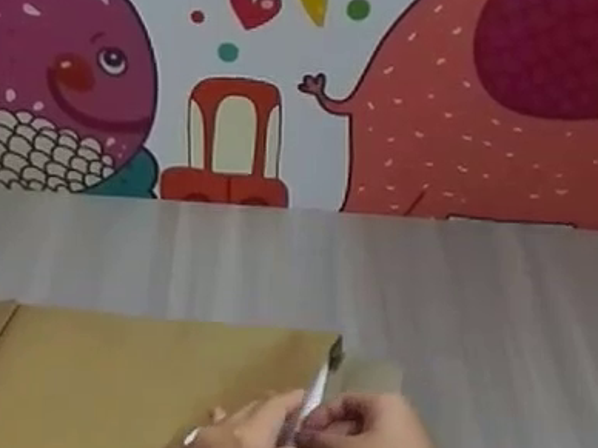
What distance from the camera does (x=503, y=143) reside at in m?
0.81

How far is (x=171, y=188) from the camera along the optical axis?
2.807ft

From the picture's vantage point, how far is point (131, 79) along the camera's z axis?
77.2 centimetres

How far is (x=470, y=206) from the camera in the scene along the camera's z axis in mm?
863

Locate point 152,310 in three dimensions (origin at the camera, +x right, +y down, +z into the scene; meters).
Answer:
(-0.138, 0.081, 0.742)

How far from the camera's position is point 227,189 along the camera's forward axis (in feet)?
2.81

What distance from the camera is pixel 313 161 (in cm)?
82.9

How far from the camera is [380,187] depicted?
2.770 ft

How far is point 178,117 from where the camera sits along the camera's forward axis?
31.44 inches

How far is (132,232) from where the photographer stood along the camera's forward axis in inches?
32.41

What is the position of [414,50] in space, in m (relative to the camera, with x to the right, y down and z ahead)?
(0.103, -0.154, 0.745)
